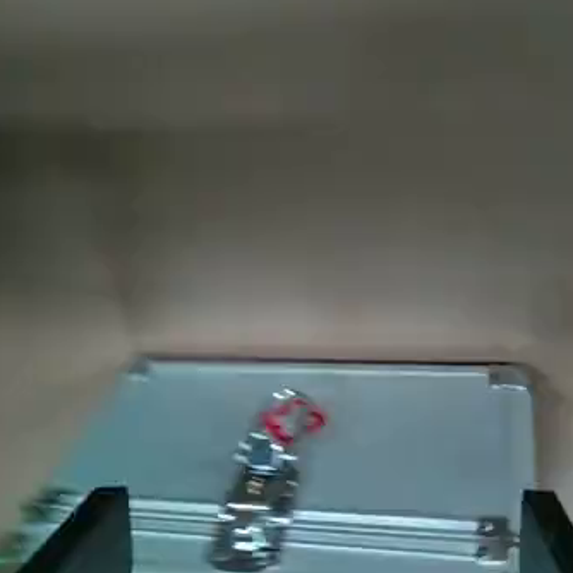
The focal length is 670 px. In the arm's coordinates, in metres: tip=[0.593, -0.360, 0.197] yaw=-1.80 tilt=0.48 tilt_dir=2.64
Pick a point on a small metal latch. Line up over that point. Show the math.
Small metal latch: pixel (493, 530)
Where the gripper would land: (410, 162)
Error right in the picture: about 0.048 m
Error up in the picture: about -0.114 m
Picture right, in the arm's axes = (cos(yaw), sin(yaw)) = (cos(-1.80), sin(-1.80)) = (-0.227, -0.974)
Picture up, in the arm's axes = (-sin(yaw), cos(yaw)) = (0.974, -0.227)
Move = error right * picture right + error up * picture up = 0.048 * (-0.227, -0.974) + (-0.114) * (0.974, -0.227) = (-0.122, -0.021) m
New position = tip + move = (0.593, -0.360) + (-0.122, -0.021) = (0.471, -0.381) m
Length of the move = sqrt((-0.122)^2 + (-0.021)^2) = 0.124 m
Lined up already (within 0.02 m)? 0.124 >= 0.02, so no
